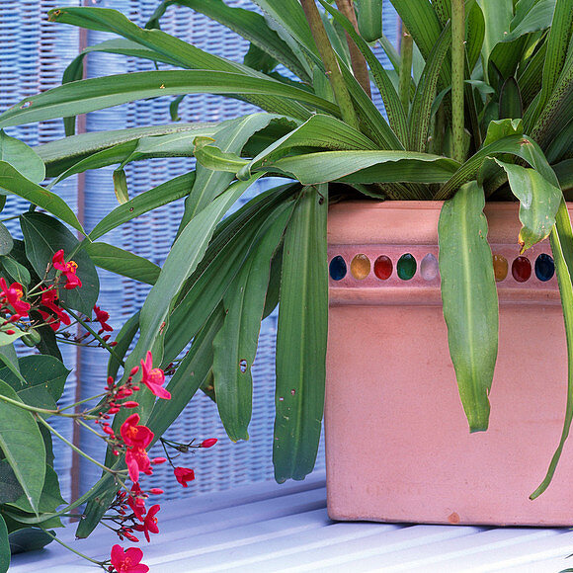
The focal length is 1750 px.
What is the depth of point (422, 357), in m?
1.29
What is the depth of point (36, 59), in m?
1.64
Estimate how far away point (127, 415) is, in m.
1.19
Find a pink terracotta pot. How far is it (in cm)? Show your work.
Pixel: (417, 378)
Edges: (427, 522), (502, 205)
Apparent size = √((502 − 427)² + (522 − 205)²) = 326 px
Physical size ≈ 23.9 cm
Depth = focal length × physical size / apparent size = 1750 × 23.9 / 326 = 128.3 cm
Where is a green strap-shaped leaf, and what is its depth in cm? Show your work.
Pixel: (302, 336)
Edges: (293, 477), (311, 189)
Apparent size = √((311 − 293)² + (477 − 189)²) = 289 px
Physical size ≈ 20.7 cm
Depth = focal length × physical size / apparent size = 1750 × 20.7 / 289 = 125.3 cm
